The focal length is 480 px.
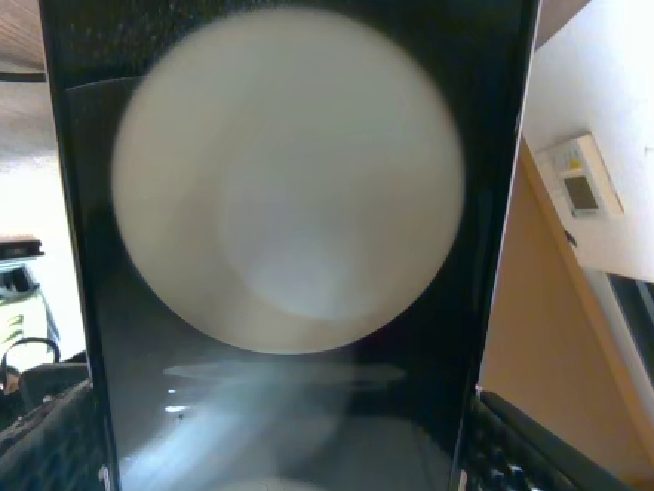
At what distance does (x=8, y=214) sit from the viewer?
1.440ft

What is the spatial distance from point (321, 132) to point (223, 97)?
16 mm

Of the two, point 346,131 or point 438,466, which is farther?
point 438,466

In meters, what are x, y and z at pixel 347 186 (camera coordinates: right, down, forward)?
(0.003, -0.010, 0.078)

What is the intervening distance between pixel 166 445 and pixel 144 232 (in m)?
0.042

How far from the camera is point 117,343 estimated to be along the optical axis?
82 millimetres

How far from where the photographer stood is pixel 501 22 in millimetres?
73

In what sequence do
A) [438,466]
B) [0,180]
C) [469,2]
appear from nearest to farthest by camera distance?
1. [469,2]
2. [438,466]
3. [0,180]

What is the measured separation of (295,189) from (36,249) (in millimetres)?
670

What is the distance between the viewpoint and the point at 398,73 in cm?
7.4

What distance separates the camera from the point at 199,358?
0.084m

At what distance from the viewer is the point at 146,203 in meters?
0.076

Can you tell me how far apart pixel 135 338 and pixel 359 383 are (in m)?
0.041

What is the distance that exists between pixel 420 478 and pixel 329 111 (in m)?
0.074

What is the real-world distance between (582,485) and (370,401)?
0.037 meters

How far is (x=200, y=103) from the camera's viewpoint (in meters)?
0.072

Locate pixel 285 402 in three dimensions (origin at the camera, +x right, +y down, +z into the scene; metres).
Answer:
(-0.008, 0.030, 0.090)

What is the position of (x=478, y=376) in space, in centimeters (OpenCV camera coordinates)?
(2.8, 2.4, 9.2)

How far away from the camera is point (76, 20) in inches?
2.64

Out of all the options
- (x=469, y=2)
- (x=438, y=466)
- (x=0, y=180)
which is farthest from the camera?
(x=0, y=180)

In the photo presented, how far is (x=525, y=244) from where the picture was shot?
907 mm

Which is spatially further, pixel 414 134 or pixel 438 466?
pixel 438 466
